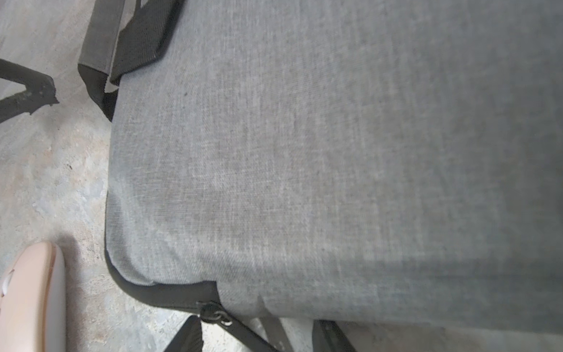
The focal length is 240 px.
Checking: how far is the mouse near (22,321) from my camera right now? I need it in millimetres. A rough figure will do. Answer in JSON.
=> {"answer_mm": 125}
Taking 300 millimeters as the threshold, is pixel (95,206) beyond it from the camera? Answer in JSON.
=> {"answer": false}
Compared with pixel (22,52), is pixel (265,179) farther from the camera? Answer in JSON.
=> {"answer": false}
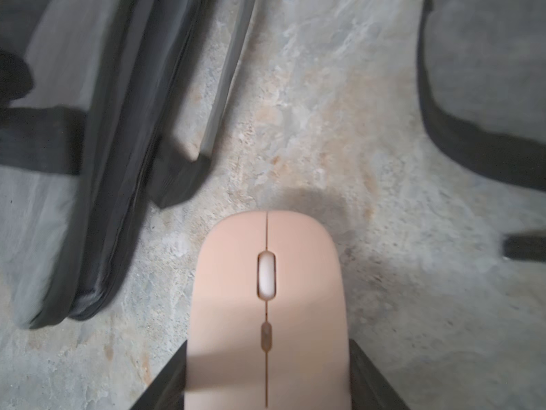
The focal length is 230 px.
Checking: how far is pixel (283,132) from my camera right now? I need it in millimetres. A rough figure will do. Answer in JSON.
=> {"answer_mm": 129}
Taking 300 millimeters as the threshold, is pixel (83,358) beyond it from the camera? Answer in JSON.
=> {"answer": false}
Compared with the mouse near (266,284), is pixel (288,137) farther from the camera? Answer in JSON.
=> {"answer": true}
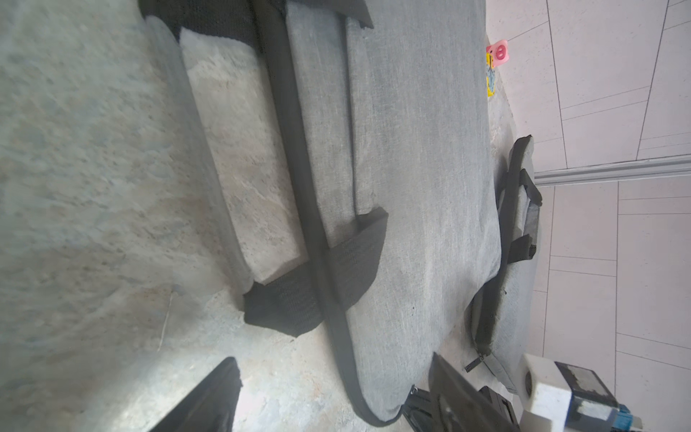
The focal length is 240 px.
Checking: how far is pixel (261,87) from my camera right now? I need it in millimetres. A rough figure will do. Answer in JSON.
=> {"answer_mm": 111}
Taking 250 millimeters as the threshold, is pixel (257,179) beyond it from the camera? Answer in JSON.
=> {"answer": false}
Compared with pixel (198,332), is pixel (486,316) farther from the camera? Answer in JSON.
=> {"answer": true}
